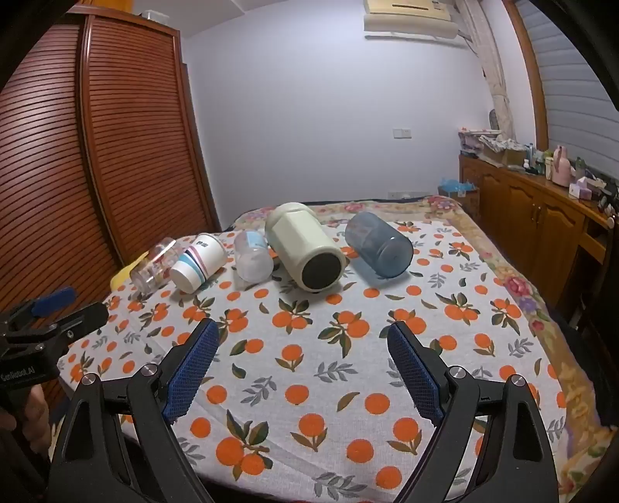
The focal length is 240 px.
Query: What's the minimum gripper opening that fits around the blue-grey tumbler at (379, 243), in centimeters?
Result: about 6.2 centimeters
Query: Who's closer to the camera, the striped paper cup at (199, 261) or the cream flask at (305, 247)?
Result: the cream flask
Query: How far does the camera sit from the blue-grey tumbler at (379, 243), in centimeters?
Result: about 29.5 centimeters
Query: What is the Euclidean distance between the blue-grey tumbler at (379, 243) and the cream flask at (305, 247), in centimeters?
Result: about 9.6 centimeters
